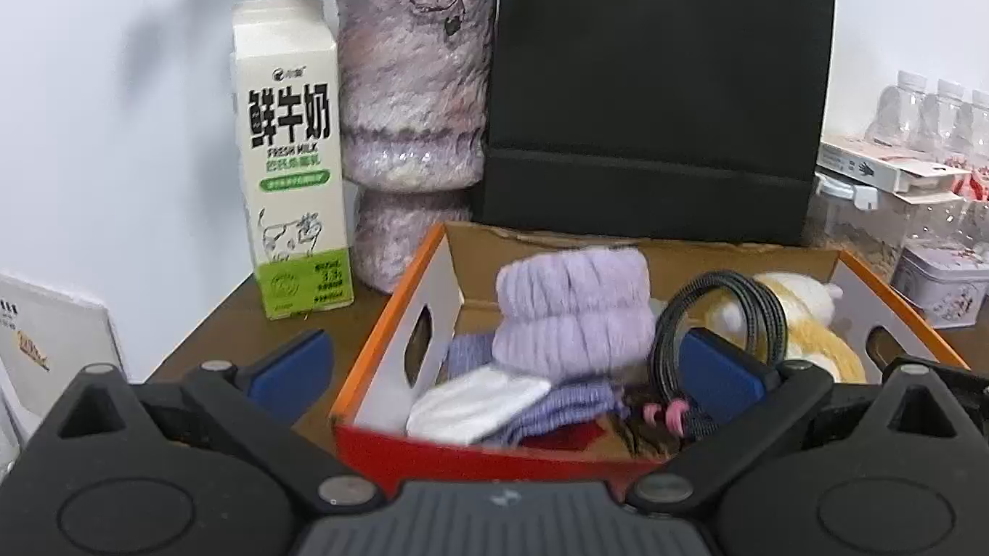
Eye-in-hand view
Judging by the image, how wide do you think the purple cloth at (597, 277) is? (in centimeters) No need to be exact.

3 cm.

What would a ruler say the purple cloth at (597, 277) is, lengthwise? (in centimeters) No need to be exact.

7 cm.

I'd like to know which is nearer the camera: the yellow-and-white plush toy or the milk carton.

The yellow-and-white plush toy.

